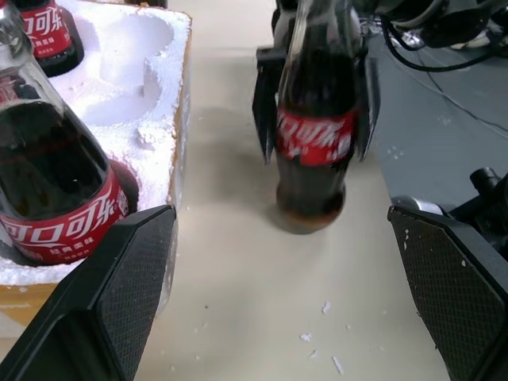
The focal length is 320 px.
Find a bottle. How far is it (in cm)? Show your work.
Position in the image: (316, 122)
Edge pixels: (278, 113), (356, 118)
Apparent span = sqrt((356 - 278)^2 + (118 - 113)^2) = 78 px
Real span: about 4.7 cm
Distance = focal length * real span / apparent span = 320 * 4.7 / 78 = 19.3 cm
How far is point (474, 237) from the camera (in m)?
0.072
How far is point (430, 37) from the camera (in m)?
0.281
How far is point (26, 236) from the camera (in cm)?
12.5
